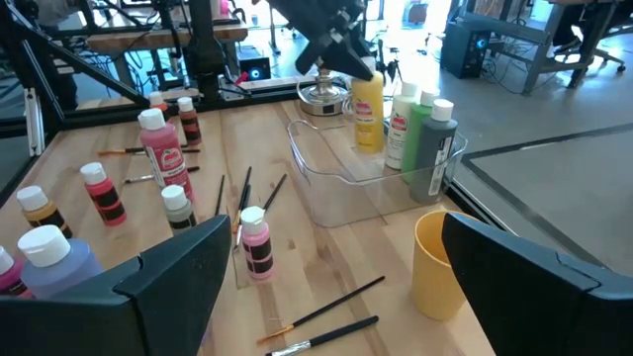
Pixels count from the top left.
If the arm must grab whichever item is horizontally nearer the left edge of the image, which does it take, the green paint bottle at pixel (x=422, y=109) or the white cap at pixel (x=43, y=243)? The white cap
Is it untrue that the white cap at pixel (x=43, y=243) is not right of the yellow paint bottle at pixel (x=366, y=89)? No
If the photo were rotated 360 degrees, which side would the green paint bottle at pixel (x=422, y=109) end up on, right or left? Right
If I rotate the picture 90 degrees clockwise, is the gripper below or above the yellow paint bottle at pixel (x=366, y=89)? Above
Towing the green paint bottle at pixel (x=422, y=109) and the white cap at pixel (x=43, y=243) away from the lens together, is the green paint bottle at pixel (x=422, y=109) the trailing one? No
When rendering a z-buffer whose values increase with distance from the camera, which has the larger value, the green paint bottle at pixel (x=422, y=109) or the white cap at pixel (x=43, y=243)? The green paint bottle
